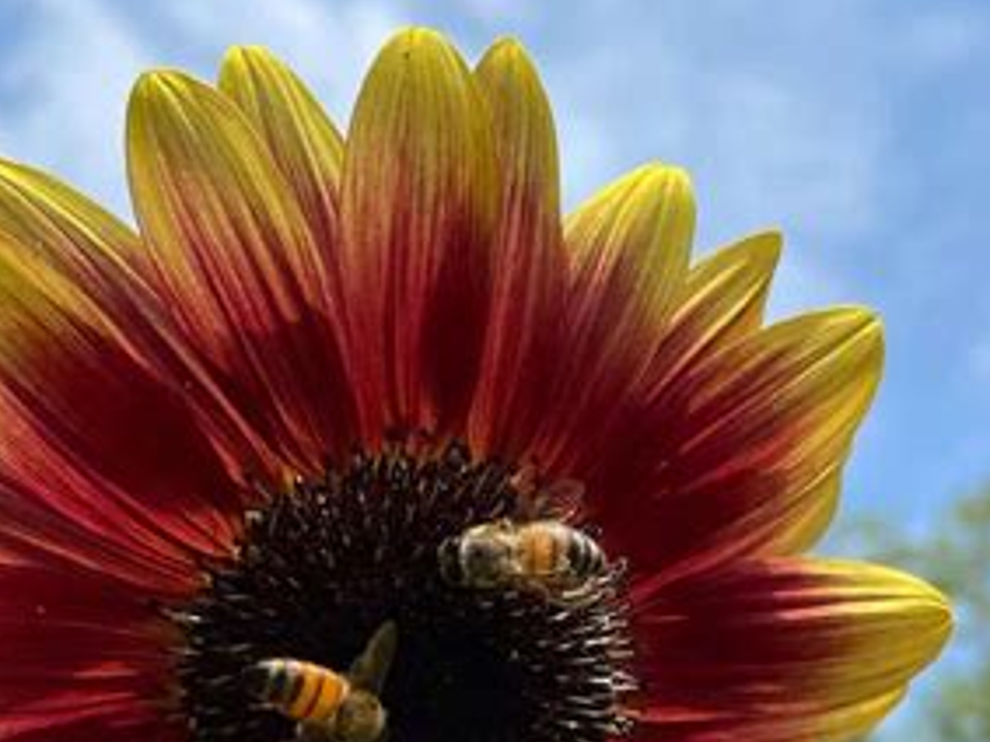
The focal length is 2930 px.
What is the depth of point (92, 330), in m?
0.245
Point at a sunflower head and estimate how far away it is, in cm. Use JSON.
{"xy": [323, 673], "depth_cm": 24.7}
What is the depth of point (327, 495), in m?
0.267
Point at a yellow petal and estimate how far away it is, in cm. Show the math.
Position in the image: (519, 253)
Edges: (515, 453), (522, 50)
Span in the image = √((522 - 515)² + (453 - 50)²) = 403 px
Actual span ≈ 3.5 cm
Distance = focal length × actual span / span in the image = 2930 × 3.5 / 403 = 25.4 cm
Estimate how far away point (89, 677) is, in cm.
26.0
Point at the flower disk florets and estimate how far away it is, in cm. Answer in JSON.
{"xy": [442, 694], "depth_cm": 26.6}
